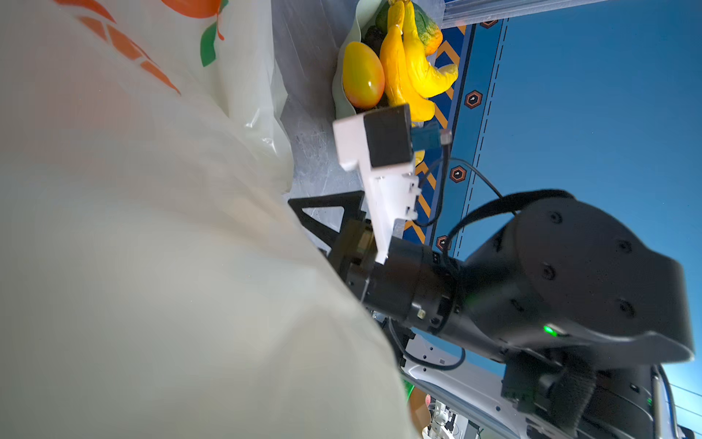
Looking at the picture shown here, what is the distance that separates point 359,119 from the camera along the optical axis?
0.480 ft

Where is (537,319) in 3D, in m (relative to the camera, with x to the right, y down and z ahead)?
(0.085, 0.043, 0.108)

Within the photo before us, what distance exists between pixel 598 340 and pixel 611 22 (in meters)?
0.786

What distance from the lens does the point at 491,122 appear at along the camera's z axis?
67.7 centimetres

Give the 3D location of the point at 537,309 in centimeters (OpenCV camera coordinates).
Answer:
(8.4, 3.8, 10.7)

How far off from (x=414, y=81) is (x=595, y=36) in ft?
1.882

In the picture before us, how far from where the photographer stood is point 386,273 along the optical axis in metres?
0.177

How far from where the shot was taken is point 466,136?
710mm

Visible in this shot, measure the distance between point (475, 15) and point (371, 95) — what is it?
614 mm

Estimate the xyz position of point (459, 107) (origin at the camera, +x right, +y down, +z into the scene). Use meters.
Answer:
(0.336, -0.300, 0.720)

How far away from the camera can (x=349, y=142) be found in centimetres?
15.1

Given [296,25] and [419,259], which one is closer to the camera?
[419,259]

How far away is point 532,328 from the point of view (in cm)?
11.2

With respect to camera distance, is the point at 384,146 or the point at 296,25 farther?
the point at 296,25

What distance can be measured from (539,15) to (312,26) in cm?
65.9

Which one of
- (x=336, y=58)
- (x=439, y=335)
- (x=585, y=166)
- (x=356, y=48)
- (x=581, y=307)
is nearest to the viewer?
(x=581, y=307)

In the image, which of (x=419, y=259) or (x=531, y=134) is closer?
(x=419, y=259)

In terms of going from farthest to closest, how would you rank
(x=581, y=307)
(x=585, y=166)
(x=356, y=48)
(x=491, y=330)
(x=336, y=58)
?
(x=585, y=166), (x=336, y=58), (x=356, y=48), (x=491, y=330), (x=581, y=307)

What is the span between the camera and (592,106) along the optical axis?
0.561 m

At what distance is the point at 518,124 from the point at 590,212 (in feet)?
2.157

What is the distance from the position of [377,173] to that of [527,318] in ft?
0.334

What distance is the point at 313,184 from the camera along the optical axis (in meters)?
0.352

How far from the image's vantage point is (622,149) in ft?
1.764
